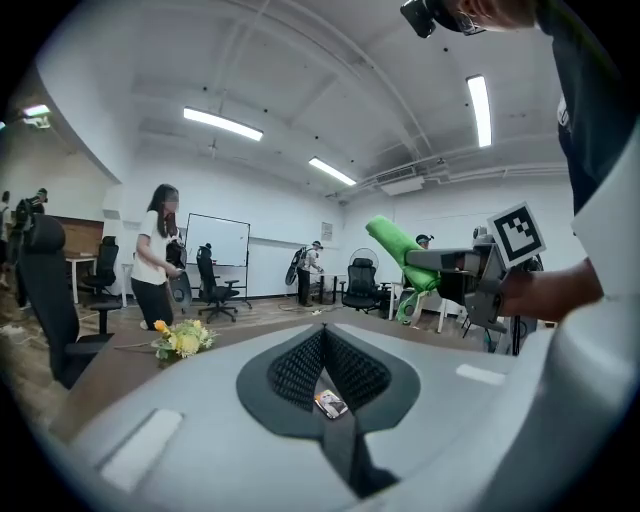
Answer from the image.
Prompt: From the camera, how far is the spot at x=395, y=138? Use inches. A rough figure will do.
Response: Around 90 in.

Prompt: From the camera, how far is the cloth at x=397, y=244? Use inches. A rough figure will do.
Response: Around 9 in.

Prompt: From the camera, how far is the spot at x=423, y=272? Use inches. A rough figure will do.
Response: Around 8 in.

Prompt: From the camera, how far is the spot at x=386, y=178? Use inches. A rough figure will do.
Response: Around 115 in.

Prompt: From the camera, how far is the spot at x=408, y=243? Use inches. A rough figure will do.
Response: Around 9 in.

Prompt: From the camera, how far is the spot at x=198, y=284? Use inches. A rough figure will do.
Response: Around 94 in.

